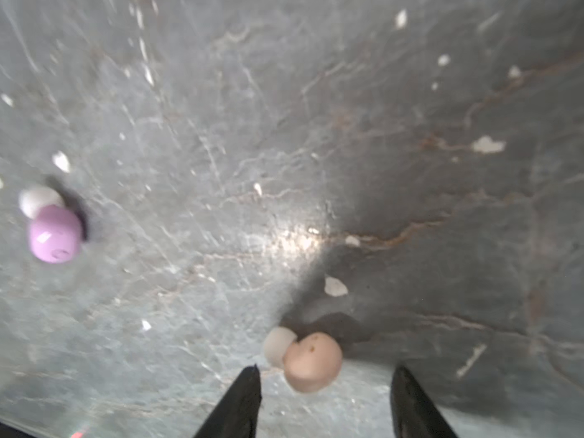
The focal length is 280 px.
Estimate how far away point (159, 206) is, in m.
0.099
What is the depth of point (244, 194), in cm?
8.7
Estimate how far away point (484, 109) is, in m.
0.060
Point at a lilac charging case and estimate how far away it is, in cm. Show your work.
Location: (55, 227)
Edge pixels: (47, 262), (62, 207)
Span in the image = √((62 − 47)² + (262 − 207)²) = 57 px
Actual span ≈ 2.1 cm
Depth = focal length × actual span ÷ span in the image = 280 × 2.1 ÷ 57 = 10.3 cm
